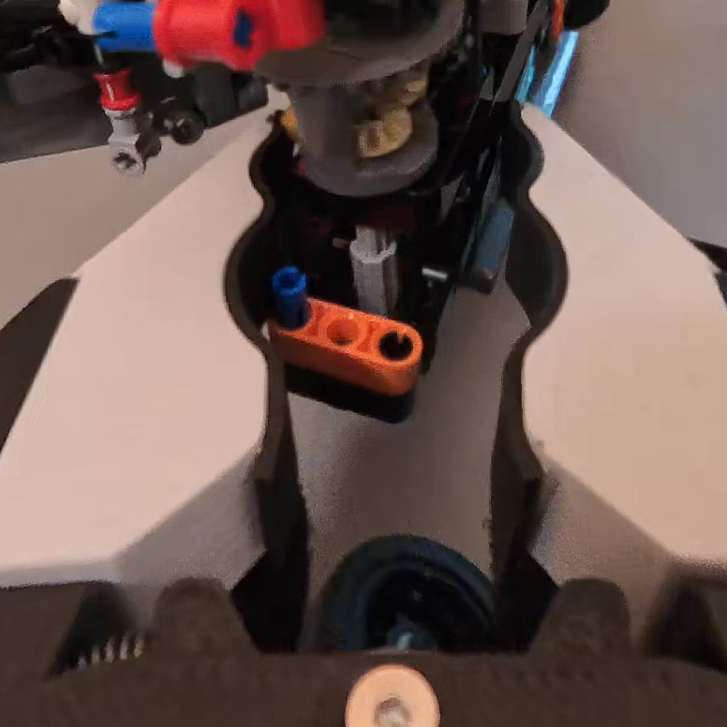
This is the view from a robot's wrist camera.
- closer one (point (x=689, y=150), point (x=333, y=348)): point (x=333, y=348)
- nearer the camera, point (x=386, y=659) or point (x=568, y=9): point (x=386, y=659)
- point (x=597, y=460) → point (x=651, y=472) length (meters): 0.005
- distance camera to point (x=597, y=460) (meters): 0.073
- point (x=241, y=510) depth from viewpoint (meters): 0.075
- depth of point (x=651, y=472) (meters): 0.072
